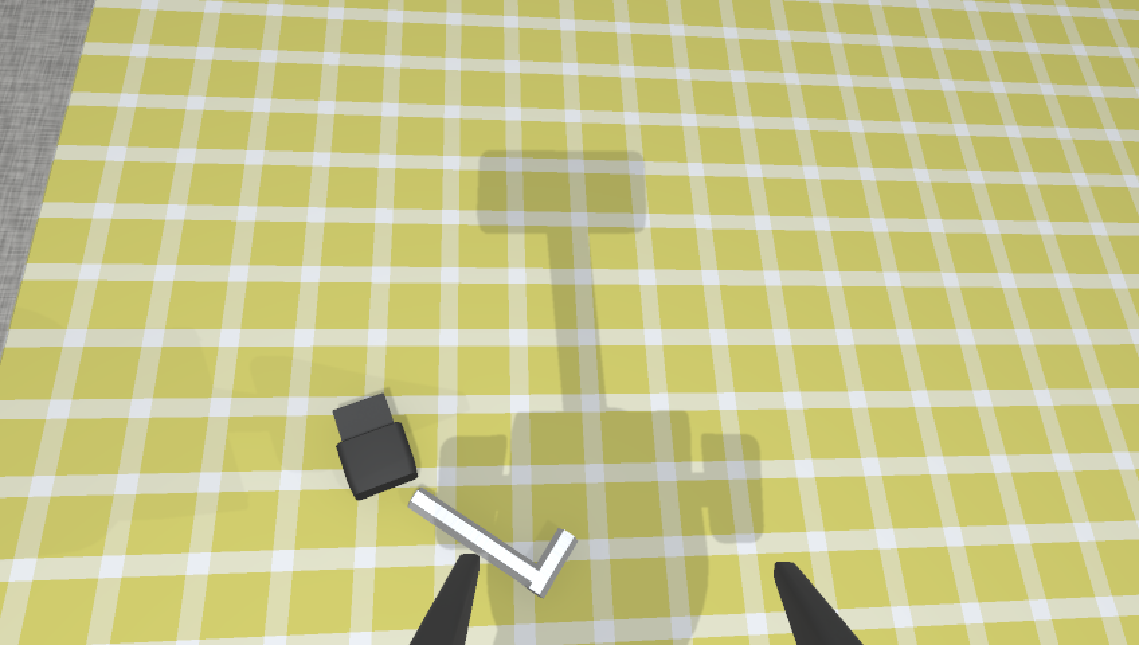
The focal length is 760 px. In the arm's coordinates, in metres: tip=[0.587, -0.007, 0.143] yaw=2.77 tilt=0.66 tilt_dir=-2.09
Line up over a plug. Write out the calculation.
Plug: at (372, 448)
Going straight down, the gripper lands at: (574, 595)
Gap right in the picture ~ -0.078 m
Gap up in the picture ~ 0.050 m
Picture right, in the arm's axes = (cos(yaw), sin(yaw)) = (cos(2.77), sin(2.77)) = (-0.932, 0.363)
Picture up, in the arm's axes = (-sin(yaw), cos(yaw)) = (-0.363, -0.932)
Move = gap right * picture right + gap up * picture up = -0.078 * (-0.932, 0.363) + 0.050 * (-0.363, -0.932) = (0.055, -0.075) m
Target = tip + move = (0.587, -0.007) + (0.055, -0.075) = (0.642, -0.082) m
Length of the move = sqrt(0.055**2 + (-0.075)**2) = 0.093 m
Lined up already (within 0.02 m)? 0.093 >= 0.02, so no
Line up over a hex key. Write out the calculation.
Hex key: at (496, 547)
Going straight down, the gripper lands at: (574, 595)
Gap right in the picture ~ -0.030 m
Gap up in the picture ~ 0.016 m
Picture right, in the arm's axes = (cos(yaw), sin(yaw)) = (cos(2.77), sin(2.77)) = (-0.932, 0.363)
Picture up, in the arm's axes = (-sin(yaw), cos(yaw)) = (-0.363, -0.932)
Move = gap right * picture right + gap up * picture up = -0.030 * (-0.932, 0.363) + 0.016 * (-0.363, -0.932) = (0.022, -0.026) m
Target = tip + move = (0.587, -0.007) + (0.022, -0.026) = (0.609, -0.033) m
Length of the move = sqrt(0.022**2 + (-0.026)**2) = 0.034 m
Lined up already (within 0.02 m)? 0.034 >= 0.02, so no
